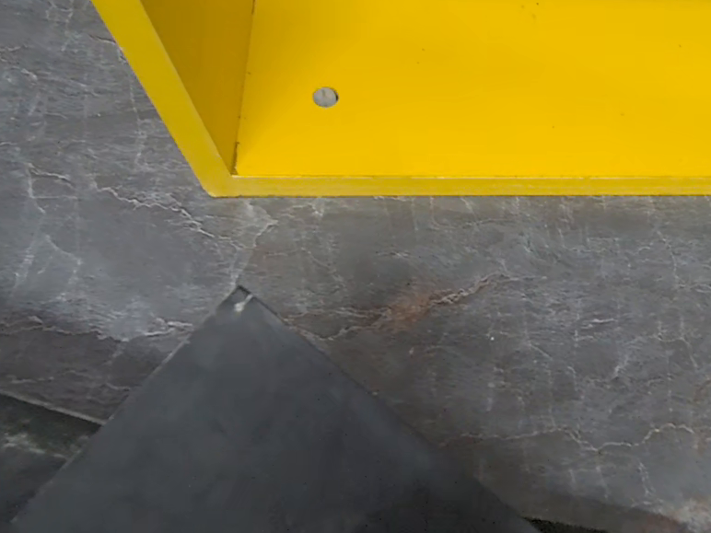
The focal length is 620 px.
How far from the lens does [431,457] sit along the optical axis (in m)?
0.14

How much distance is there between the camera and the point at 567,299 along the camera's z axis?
231 mm

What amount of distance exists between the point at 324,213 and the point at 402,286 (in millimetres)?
43

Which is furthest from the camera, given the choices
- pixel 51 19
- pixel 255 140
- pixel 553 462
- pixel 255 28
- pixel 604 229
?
pixel 51 19

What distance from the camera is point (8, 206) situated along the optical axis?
27.9 cm

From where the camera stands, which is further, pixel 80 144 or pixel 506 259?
pixel 80 144

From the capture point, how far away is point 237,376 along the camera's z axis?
0.475ft

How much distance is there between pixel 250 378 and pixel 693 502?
154 millimetres

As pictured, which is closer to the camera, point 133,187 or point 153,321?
point 153,321

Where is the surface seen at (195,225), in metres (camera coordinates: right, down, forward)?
(-0.055, -0.014, 0.266)

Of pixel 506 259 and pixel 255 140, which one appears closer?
pixel 506 259

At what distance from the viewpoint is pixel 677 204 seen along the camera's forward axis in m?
0.24

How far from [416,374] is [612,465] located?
7.7 centimetres

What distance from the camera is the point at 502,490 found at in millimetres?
206

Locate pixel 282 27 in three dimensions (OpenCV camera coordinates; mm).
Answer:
(-26, -94, 287)

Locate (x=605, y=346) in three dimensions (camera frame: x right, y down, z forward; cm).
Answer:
(9.4, 2.9, 22.1)

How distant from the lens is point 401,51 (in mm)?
275

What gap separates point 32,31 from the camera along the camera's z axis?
31.6 cm

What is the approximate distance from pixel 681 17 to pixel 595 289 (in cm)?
14.0

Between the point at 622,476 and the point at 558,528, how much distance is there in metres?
0.04

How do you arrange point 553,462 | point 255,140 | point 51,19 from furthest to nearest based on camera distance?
point 51,19, point 255,140, point 553,462

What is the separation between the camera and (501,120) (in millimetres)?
255

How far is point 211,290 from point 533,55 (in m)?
0.16
